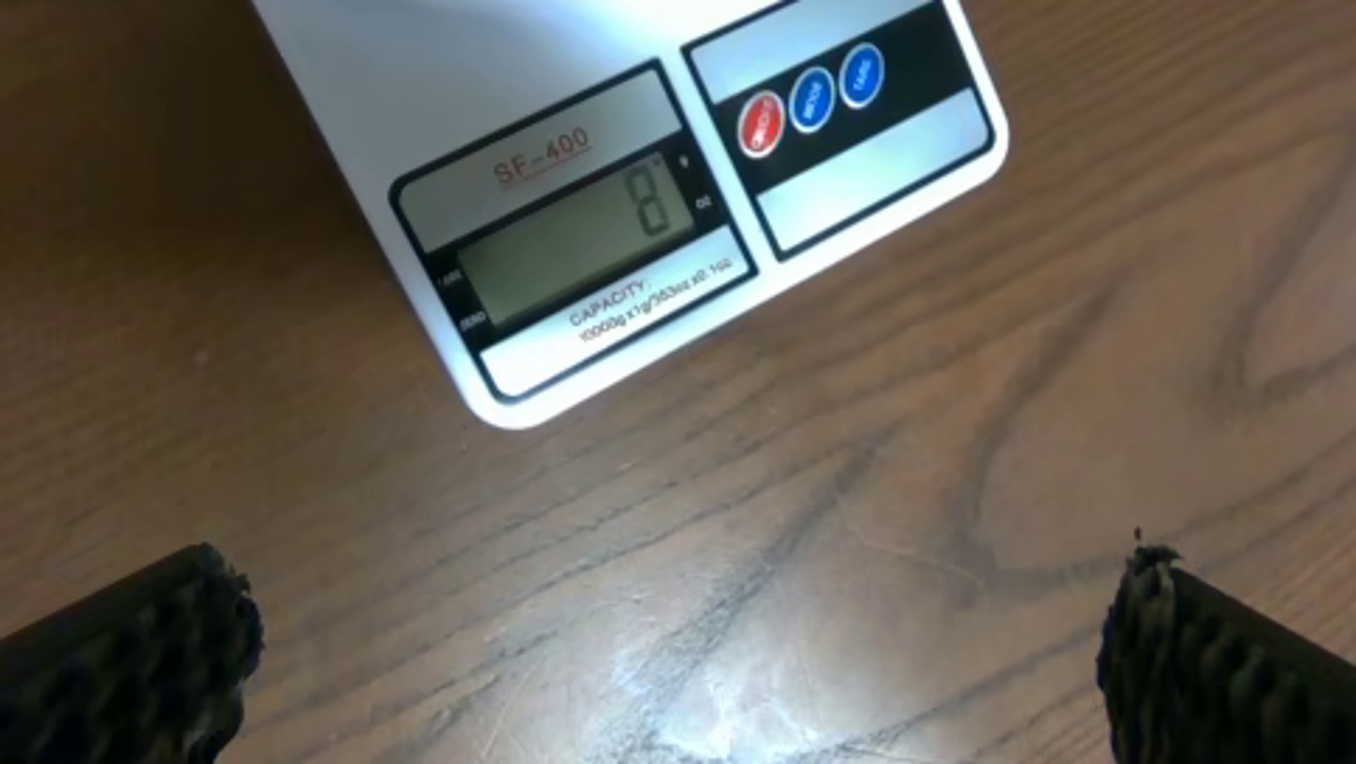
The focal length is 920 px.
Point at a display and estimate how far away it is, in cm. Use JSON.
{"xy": [562, 248], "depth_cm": 20.5}
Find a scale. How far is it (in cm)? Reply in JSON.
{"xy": [613, 15], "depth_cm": 20.5}
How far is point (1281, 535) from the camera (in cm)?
26.4
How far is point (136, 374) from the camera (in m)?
0.20
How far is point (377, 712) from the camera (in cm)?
20.7
